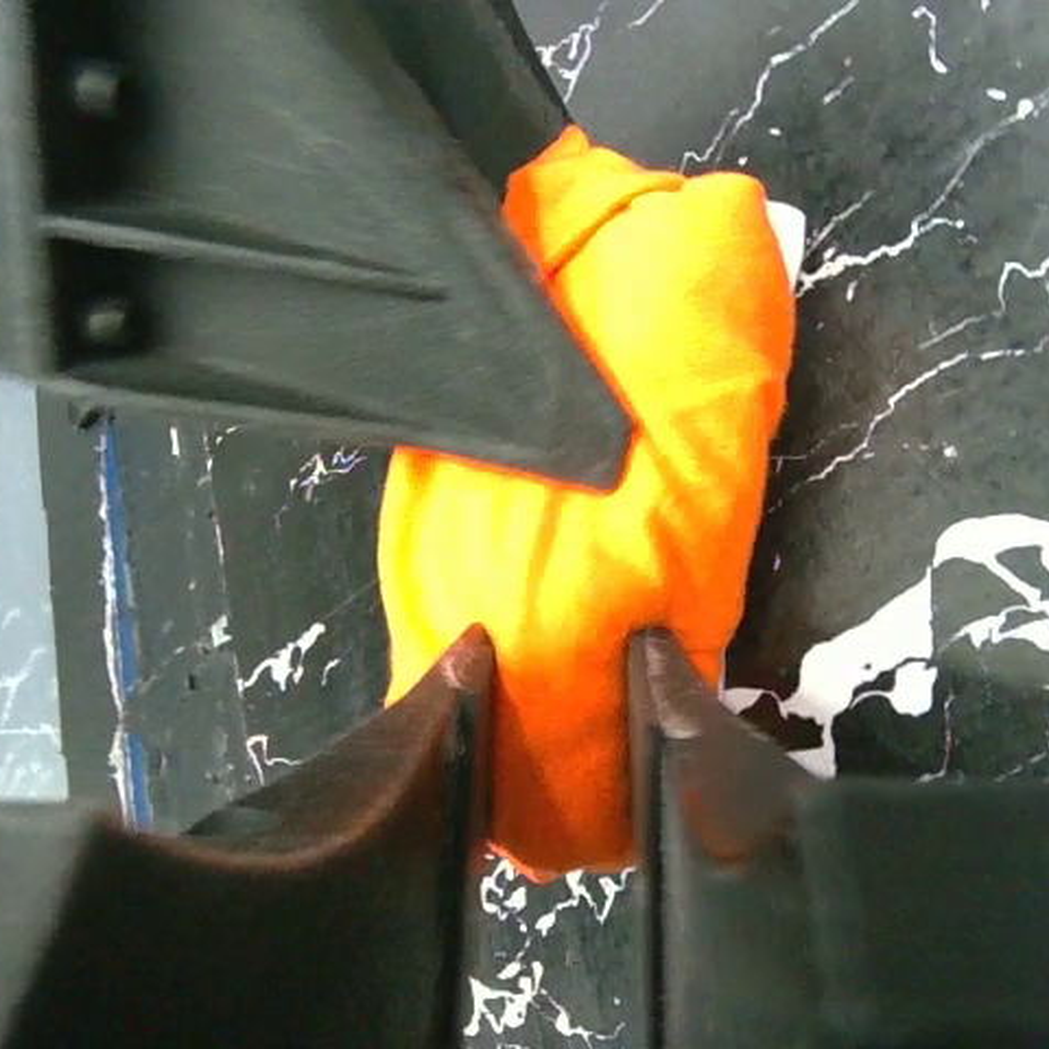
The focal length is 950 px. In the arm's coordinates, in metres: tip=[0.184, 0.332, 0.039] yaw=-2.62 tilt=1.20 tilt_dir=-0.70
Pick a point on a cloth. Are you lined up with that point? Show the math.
Cloth: at (554, 562)
Going straight down, the gripper lands at: (678, 654)
Offset right in the image ≈ 0.010 m (measured in the arm's xy plane; from this camera angle, the point appears left of the landing spot)
Offset up in the image ≈ 0.010 m
Image right, in the arm's axes = (cos(yaw), sin(yaw)) = (cos(-2.62), sin(-2.62)) = (-0.867, -0.498)
Image up, in the arm's axes = (-sin(yaw), cos(yaw)) = (0.498, -0.867)
Move = offset right × image right + offset up × image up = 0.010 × (-0.867, -0.498) + 0.010 × (0.498, -0.867) = (-0.004, -0.014) m
Target = tip + move = (0.184, 0.332) + (-0.004, -0.014) = (0.180, 0.318) m
Distance to move = √((-0.004)² + (-0.014)²) = 0.015 m
Lined up (within 0.02 m)? 0.015 < 0.02, so yes
